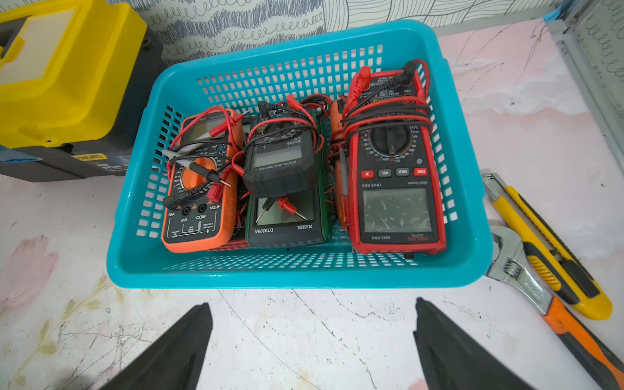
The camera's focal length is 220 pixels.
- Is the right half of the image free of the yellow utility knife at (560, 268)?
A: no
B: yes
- A
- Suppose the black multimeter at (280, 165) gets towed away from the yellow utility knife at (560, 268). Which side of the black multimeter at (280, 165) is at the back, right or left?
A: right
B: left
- A
